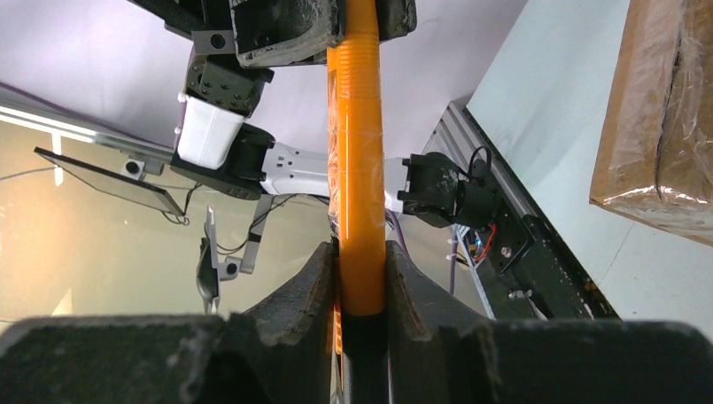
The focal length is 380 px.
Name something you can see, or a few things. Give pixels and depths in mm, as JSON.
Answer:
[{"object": "box", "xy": [678, 103], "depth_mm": 169}]

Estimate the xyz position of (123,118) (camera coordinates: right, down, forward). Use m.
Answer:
(-0.463, -0.167, 0.758)

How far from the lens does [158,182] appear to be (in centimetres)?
84.5

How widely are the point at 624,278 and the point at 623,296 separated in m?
0.017

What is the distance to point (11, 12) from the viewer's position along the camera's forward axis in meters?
0.629

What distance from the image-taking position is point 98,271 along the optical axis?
1169mm

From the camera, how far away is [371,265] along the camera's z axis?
116 millimetres

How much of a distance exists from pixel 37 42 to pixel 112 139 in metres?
0.194

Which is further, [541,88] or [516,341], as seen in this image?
[541,88]

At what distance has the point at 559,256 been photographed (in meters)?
0.429

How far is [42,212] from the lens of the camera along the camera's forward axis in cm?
100.9

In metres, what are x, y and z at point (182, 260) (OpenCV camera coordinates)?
(-0.512, 0.171, 1.128)

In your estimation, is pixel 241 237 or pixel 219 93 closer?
pixel 219 93

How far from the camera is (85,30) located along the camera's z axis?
2.127 feet

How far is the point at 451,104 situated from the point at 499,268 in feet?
1.310

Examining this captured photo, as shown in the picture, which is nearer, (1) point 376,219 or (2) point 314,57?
(1) point 376,219

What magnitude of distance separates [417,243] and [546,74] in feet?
1.264

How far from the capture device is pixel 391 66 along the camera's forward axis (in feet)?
2.417
